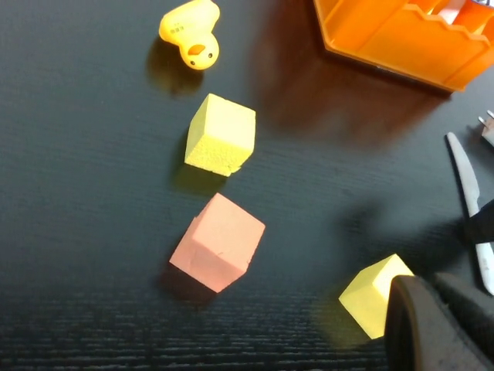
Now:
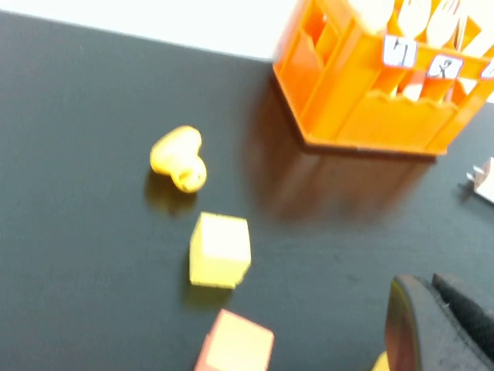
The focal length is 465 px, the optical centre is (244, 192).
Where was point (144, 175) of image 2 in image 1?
[150, 45]
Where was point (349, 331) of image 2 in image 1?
[335, 241]
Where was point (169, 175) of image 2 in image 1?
[177, 47]
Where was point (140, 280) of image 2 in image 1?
[133, 149]
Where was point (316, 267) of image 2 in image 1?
[314, 176]
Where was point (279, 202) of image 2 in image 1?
[288, 104]
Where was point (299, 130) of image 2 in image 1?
[321, 33]
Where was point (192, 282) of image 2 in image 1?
[186, 163]
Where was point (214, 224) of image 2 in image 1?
[222, 106]
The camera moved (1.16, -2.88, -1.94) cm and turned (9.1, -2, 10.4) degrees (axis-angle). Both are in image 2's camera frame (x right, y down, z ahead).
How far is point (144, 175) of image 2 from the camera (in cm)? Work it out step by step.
In image 1: (150, 45)
Lens distortion: small
With the camera's turn undone = (150, 45) rotated by (-9.1, 2, -10.4) degrees = (152, 140)
Shift in y = 140 - 175 = -35 px
Pixels from centre = 140 - 192 = -52 px
Depth = (focal length · move down - pixels from centre · move ahead) / shift = (465 · (-2.88) - (-52) · (-1.94)) / (-35) = (-1339.2 - 100.88) / (-35) = -1440.08 / (-35) = 41.1 cm
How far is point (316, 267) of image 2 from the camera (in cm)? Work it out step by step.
In image 1: (314, 176)
Lens distortion: small
With the camera's turn undone = (314, 176) rotated by (-9.1, 2, -10.4) degrees = (334, 236)
Shift in y = 236 - 267 = -31 px
Pixels from centre = 236 - 192 = 44 px
Depth = (focal length · move down - pixels from centre · move ahead) / shift = (465 · (-2.88) - 44 · (-1.94)) / (-31) = (-1339.2 - (-85.36)) / (-31) = -1253.84 / (-31) = 40.4 cm
